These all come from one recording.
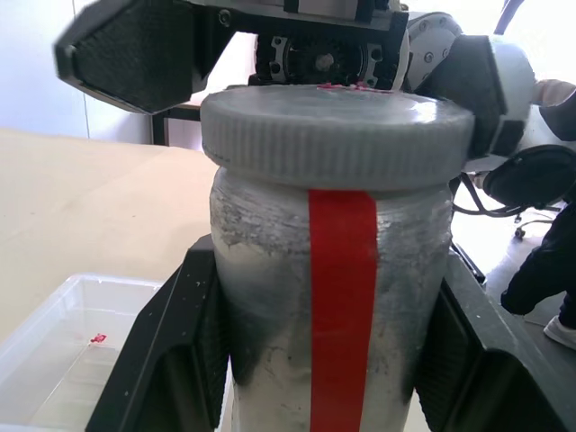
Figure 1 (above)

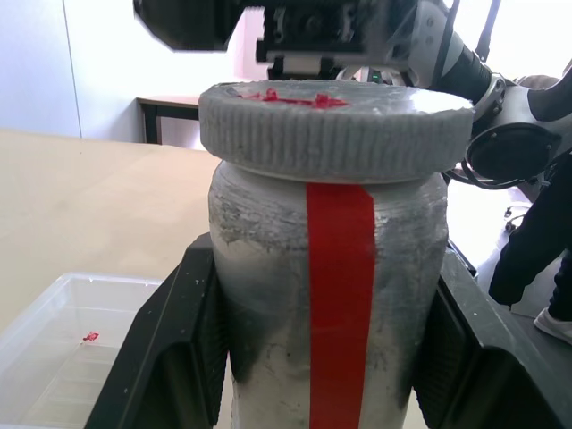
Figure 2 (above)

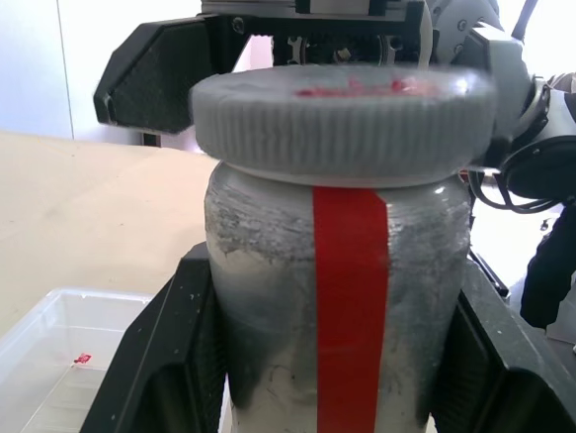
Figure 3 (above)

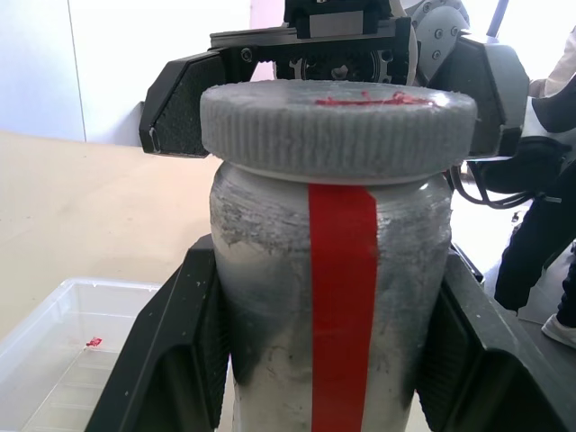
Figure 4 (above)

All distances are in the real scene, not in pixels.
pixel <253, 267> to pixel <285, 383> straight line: 1.0 in
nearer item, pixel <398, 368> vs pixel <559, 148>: pixel <398, 368>
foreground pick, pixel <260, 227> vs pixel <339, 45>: pixel <260, 227>
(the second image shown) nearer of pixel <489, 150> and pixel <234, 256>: pixel <234, 256>
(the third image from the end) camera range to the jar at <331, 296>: 2.2 in
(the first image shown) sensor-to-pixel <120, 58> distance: 2.9 in
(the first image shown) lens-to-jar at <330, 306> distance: 2.3 in
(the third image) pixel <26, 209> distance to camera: 16.4 in
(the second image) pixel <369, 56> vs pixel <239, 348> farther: pixel <369, 56>
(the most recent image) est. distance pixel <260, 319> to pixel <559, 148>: 13.0 in
